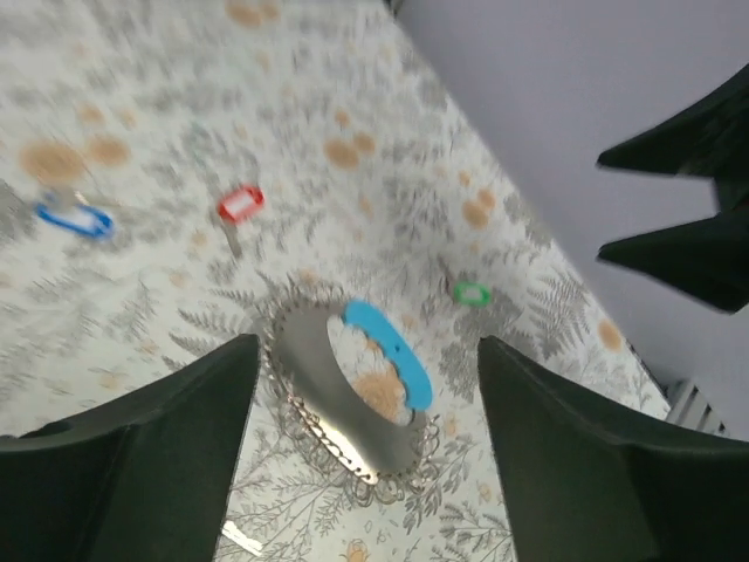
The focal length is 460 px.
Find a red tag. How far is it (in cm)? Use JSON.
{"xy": [242, 201], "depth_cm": 40.7}
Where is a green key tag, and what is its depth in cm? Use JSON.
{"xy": [469, 293], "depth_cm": 50.0}
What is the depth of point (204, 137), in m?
0.42
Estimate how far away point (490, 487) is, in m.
0.41
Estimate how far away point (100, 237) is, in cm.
33.6
